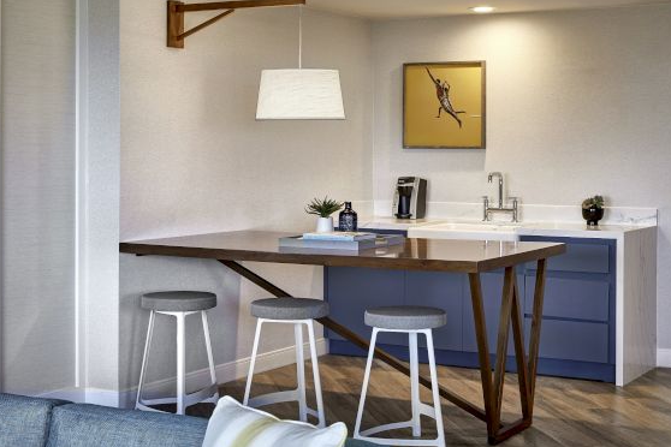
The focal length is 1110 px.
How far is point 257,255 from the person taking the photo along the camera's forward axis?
15.8ft

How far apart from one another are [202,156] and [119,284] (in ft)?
2.96

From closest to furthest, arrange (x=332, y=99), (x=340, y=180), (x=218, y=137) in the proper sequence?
1. (x=332, y=99)
2. (x=218, y=137)
3. (x=340, y=180)

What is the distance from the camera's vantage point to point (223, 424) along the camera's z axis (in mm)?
2326

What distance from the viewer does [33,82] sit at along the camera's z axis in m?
5.00

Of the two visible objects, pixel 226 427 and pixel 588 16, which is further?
pixel 588 16

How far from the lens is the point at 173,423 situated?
250cm

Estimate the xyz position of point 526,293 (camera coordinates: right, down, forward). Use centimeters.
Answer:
(105, 39, 613)

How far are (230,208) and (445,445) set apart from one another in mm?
1955

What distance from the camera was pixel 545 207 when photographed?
22.1 feet

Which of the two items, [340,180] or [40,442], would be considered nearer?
[40,442]

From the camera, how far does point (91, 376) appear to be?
533 cm

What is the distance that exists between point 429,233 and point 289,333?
102 centimetres

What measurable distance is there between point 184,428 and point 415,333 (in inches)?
88.9

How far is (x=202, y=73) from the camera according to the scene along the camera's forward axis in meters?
5.72

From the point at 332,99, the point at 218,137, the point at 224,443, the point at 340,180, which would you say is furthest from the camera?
the point at 340,180

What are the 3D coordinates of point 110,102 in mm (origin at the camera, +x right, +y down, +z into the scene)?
(-1056, -566, 5181)

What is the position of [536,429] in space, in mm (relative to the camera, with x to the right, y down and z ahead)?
(910, 932, 5019)

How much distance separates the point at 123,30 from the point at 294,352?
7.56ft

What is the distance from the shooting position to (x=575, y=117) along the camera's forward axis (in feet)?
21.8

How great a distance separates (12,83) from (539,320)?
258cm

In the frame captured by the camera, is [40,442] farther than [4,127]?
No

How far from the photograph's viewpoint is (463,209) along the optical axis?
703 cm
